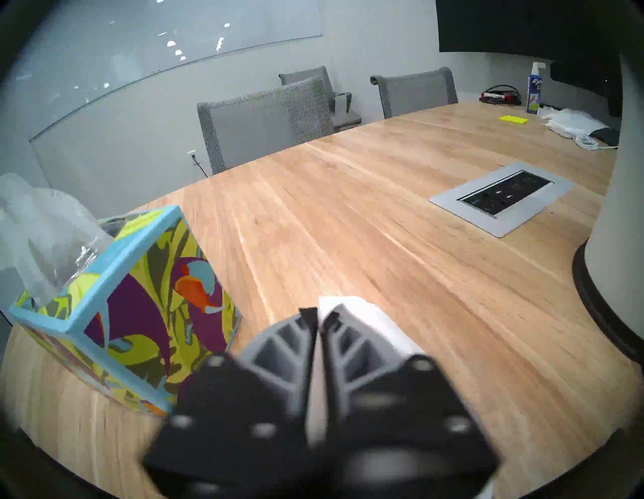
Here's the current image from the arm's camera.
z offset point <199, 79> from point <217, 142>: 922 millimeters
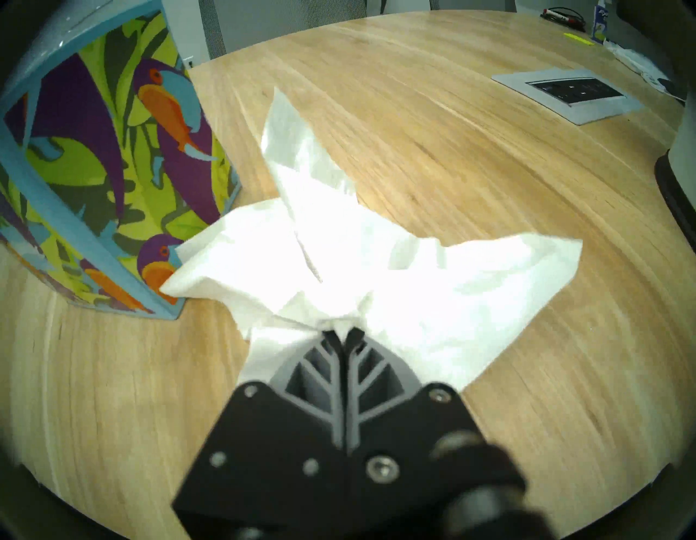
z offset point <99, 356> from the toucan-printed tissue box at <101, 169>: 41 millimeters
